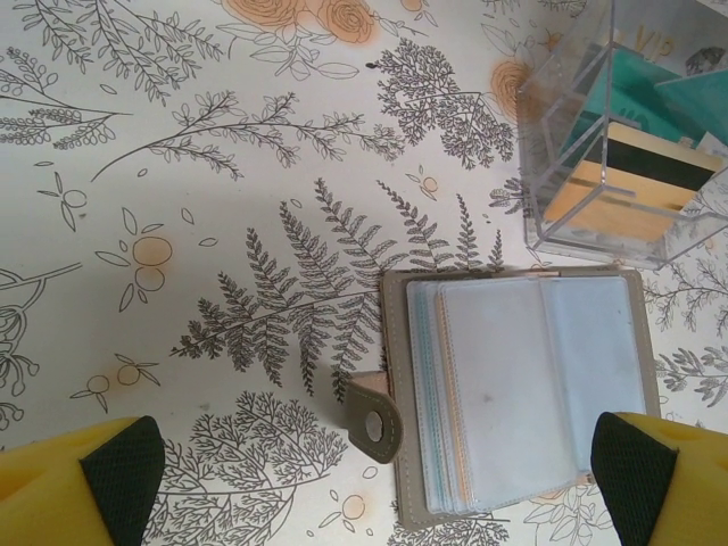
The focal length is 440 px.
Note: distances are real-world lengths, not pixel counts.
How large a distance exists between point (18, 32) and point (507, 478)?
25.1cm

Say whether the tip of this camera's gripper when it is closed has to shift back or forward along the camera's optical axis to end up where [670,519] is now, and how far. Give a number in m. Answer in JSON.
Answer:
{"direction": "back", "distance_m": 0.023}

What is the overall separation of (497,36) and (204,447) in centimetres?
25.7

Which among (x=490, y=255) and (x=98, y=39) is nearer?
(x=98, y=39)

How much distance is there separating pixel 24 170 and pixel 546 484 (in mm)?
235

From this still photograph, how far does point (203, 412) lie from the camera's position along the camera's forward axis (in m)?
0.15

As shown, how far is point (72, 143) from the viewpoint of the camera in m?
0.15

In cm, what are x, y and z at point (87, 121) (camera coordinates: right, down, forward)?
(-10.1, -5.5, 15.7)

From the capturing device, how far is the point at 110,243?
15.3 cm

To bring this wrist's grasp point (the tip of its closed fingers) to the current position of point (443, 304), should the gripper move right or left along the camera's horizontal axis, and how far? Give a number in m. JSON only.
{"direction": "right", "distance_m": 0.031}

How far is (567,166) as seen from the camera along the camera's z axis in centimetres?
21.9

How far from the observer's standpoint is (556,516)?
20.5 cm

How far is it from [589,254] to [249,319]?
18.8 centimetres

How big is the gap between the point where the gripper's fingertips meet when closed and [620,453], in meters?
0.05

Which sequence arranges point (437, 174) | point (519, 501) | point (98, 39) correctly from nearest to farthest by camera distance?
point (98, 39), point (519, 501), point (437, 174)

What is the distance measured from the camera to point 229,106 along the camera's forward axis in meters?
0.18

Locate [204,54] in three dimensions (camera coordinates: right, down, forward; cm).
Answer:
(-6.7, -9.0, 18.0)

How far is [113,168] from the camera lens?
158mm

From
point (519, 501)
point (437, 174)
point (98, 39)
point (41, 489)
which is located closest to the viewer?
point (41, 489)

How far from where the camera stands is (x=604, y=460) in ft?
0.29

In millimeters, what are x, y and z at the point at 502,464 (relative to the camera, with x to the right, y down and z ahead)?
(57, 81, 187)

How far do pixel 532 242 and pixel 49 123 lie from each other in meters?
0.22

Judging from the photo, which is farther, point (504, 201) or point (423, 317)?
point (504, 201)

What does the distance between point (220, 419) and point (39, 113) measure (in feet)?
0.41

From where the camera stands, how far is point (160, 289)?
15.7 cm

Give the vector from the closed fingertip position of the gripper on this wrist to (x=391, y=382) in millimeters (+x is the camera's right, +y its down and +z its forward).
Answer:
(8, 10, 86)
